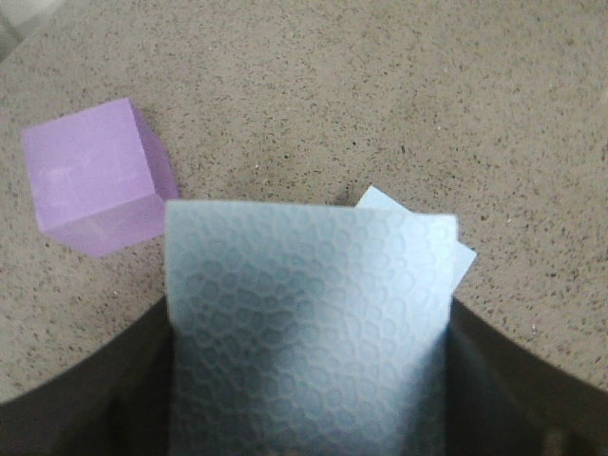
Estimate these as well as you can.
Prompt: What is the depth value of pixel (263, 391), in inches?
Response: Roughly 3.6 in from the viewpoint.

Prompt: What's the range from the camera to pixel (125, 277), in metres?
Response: Around 0.282 m.

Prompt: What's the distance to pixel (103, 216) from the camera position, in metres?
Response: 0.238 m, roughly.

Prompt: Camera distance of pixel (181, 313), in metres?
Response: I'd say 0.093 m.

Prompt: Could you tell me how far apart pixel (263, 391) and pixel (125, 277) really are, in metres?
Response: The distance is about 0.214 m.

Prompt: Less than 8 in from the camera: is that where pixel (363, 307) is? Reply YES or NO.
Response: YES

